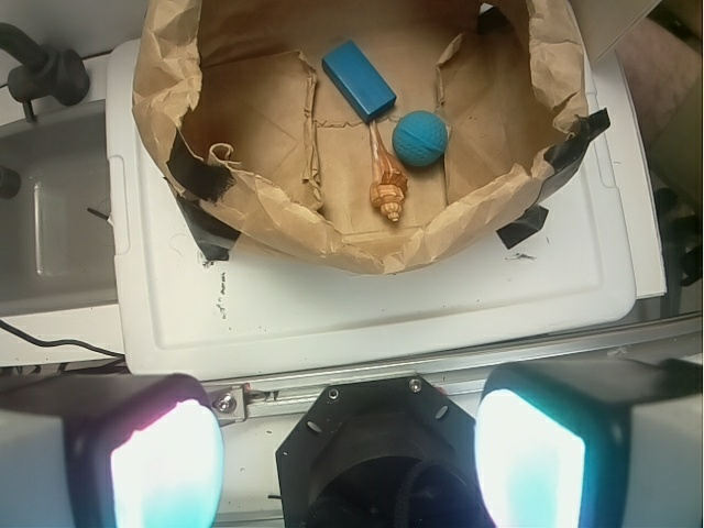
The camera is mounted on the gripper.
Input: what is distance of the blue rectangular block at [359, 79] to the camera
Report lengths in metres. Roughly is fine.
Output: In this image, the depth of the blue rectangular block at [359, 79] is roughly 0.28 m.
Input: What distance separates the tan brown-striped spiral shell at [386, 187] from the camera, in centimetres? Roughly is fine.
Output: The depth of the tan brown-striped spiral shell at [386, 187] is 26 cm.
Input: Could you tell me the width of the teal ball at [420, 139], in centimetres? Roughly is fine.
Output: From the image, the width of the teal ball at [420, 139] is estimated at 4 cm.
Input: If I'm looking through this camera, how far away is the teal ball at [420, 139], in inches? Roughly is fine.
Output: The camera sees the teal ball at [420, 139] at a depth of 10 in.
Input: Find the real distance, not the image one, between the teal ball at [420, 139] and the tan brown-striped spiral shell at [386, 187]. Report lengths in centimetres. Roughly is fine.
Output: From the teal ball at [420, 139] to the tan brown-striped spiral shell at [386, 187] it is 4 cm.
